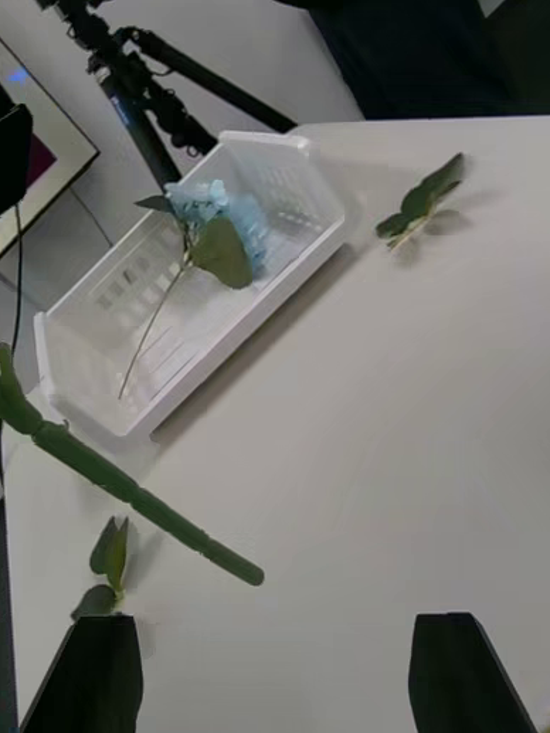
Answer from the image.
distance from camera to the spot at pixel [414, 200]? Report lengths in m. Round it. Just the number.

0.58

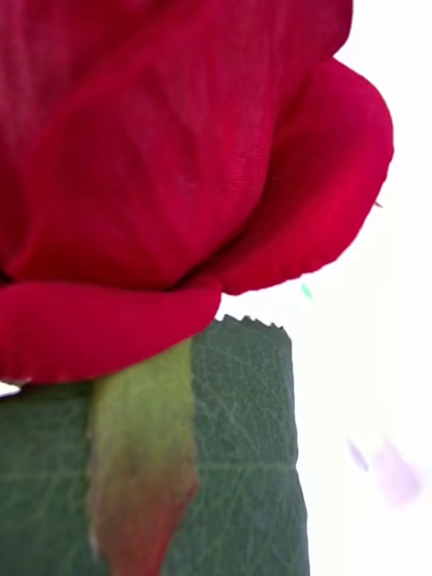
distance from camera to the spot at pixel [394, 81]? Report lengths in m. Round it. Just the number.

0.25

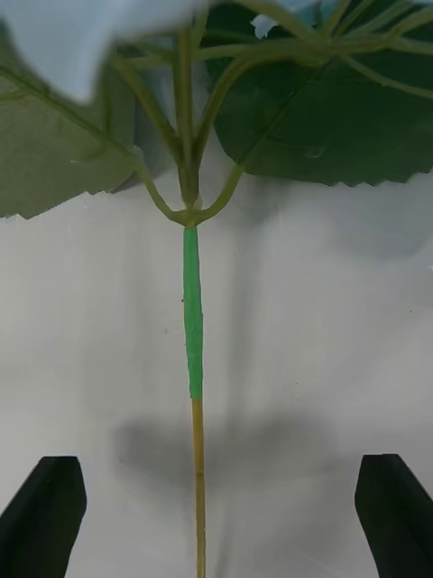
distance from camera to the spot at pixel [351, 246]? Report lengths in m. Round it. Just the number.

0.10

